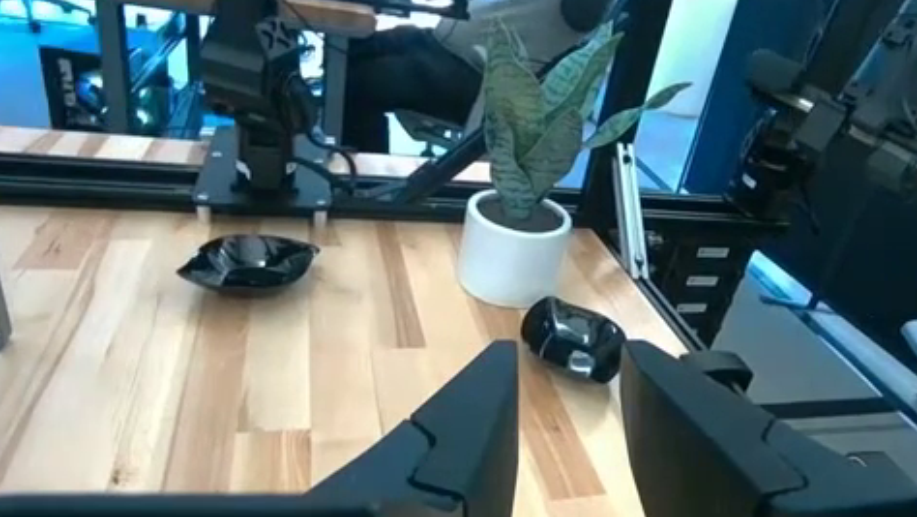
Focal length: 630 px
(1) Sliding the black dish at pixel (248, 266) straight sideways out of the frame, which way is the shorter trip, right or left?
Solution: left
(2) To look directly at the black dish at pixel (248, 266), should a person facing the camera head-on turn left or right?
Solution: right
